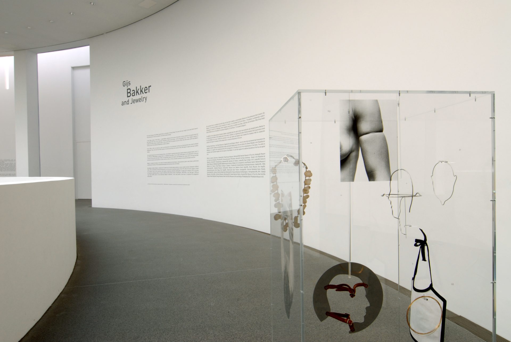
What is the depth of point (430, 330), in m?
1.565
